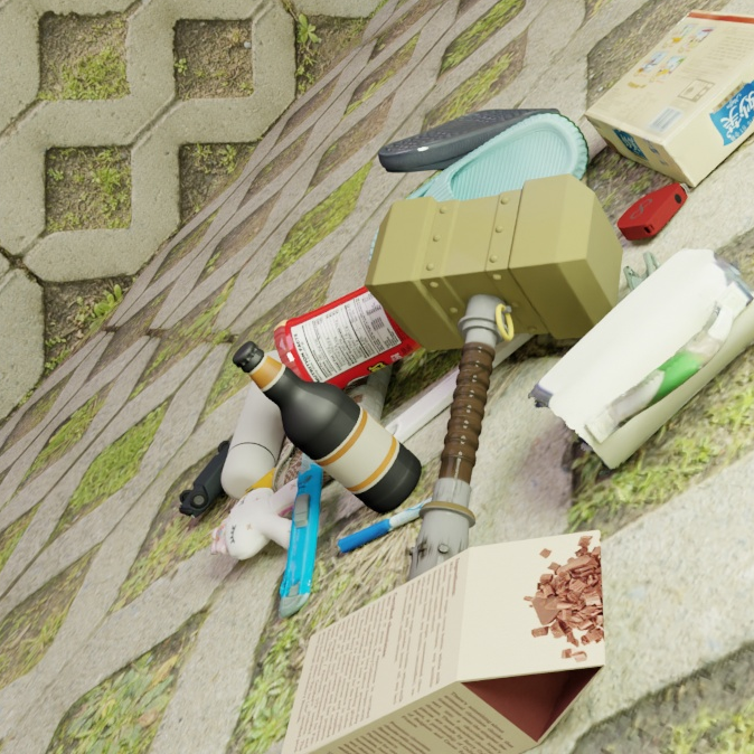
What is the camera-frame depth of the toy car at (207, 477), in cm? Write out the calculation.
Edge pixels: (230, 442), (178, 509)
Real size across the view ≈ 9.4 cm
Size in pixels = √((230 - 178)² + (509 - 442)²) = 85 px
Focal length ≈ 1030 px
Depth = focal length × real size / size in pixels = 1030 × 9.4 / 85 = 113.9 cm
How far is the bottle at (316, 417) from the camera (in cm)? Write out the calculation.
Edge pixels: (238, 349), (409, 496)
Real size across the view ≈ 18.4 cm
Size in pixels = √((409 - 238)² + (496 - 349)²) = 225 px
Depth = focal length × real size / size in pixels = 1030 × 18.4 / 225 = 84.2 cm
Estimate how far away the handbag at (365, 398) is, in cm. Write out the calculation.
Edge pixels: (275, 480), (395, 370)
Real size across the view ≈ 16.4 cm
Size in pixels = √((395 - 275)² + (480 - 370)²) = 163 px
Depth = focal length × real size / size in pixels = 1030 × 16.4 / 163 = 103.6 cm
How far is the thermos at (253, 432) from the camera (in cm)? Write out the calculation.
Edge pixels: (261, 390), (232, 497)
Real size across the view ≈ 12.4 cm
Size in pixels = √((261 - 232)² + (497 - 390)²) = 111 px
Depth = focal length × real size / size in pixels = 1030 × 12.4 / 111 = 115.1 cm
